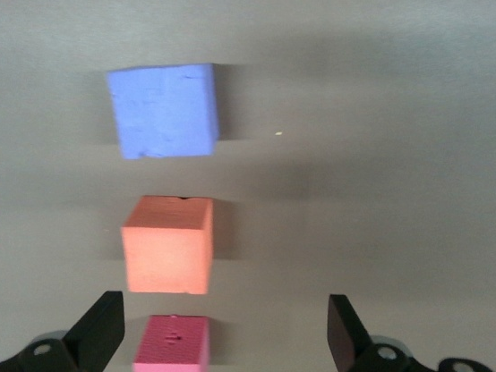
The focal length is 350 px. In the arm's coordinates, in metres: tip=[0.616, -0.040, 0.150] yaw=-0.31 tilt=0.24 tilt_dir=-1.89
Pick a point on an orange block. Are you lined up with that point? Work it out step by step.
Orange block: pixel (166, 232)
Going straight down, the gripper lands at: (236, 196)
Gap right in the image ≈ -0.050 m
Gap up in the image ≈ -0.007 m
Image right, in the arm's axes = (cos(yaw), sin(yaw)) = (cos(-0.31), sin(-0.31)) = (0.952, -0.305)
Image up, in the arm's axes = (-sin(yaw), cos(yaw)) = (0.305, 0.952)
Move = gap right × image right + gap up × image up = -0.050 × (0.952, -0.305) + (-0.007) × (0.305, 0.952) = (-0.050, 0.009) m
Goal = tip + move = (0.616, -0.040) + (-0.050, 0.009) = (0.566, -0.031) m
Distance to move = √((-0.050)² + 0.009²) = 0.051 m
Lined up (within 0.02 m)? 0.051 ≥ 0.02, so no
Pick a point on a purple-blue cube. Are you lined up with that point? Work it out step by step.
Purple-blue cube: pixel (165, 105)
Going straight down, the gripper lands at: (236, 196)
Gap right in the image ≈ -0.043 m
Gap up in the image ≈ 0.087 m
Image right, in the arm's axes = (cos(yaw), sin(yaw)) = (cos(-0.31), sin(-0.31)) = (0.952, -0.305)
Image up, in the arm's axes = (-sin(yaw), cos(yaw)) = (0.305, 0.952)
Move = gap right × image right + gap up × image up = -0.043 × (0.952, -0.305) + 0.087 × (0.305, 0.952) = (-0.014, 0.096) m
Goal = tip + move = (0.616, -0.040) + (-0.014, 0.096) = (0.602, 0.056) m
Distance to move = √((-0.014)² + 0.096²) = 0.097 m
Lined up (within 0.02 m)? 0.097 ≥ 0.02, so no
